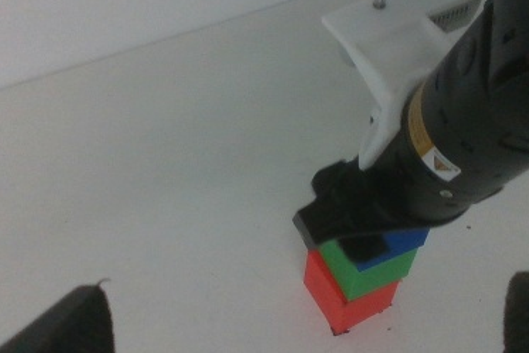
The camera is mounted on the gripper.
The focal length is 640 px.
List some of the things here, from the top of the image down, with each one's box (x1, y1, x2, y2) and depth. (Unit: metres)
- green block: [319, 241, 417, 301]; 0.431 m
- red block: [304, 251, 400, 335]; 0.465 m

